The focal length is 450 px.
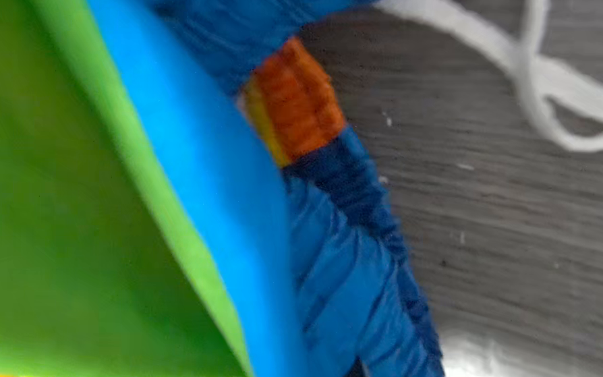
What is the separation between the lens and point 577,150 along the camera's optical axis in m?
0.094

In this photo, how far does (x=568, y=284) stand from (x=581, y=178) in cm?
2.3

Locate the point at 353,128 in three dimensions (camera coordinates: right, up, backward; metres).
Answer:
(0.014, 0.016, -0.121)

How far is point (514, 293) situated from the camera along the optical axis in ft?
0.353

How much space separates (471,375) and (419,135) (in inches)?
2.24

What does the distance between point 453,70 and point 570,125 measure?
2.8 cm

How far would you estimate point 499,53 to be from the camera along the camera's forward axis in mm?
97

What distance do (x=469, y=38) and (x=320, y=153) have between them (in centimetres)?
4.4

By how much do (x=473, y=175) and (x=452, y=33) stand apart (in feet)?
0.106

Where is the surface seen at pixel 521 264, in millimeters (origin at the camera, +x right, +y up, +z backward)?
(51, -16, -105)

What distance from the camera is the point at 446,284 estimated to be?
0.116m

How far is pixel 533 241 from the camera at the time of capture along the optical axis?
0.103m

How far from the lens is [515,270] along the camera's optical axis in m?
0.106

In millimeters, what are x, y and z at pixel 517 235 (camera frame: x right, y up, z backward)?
(50, -10, -105)

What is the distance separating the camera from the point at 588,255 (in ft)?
0.319

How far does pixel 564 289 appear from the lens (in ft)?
0.333

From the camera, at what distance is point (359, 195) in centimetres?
11.0
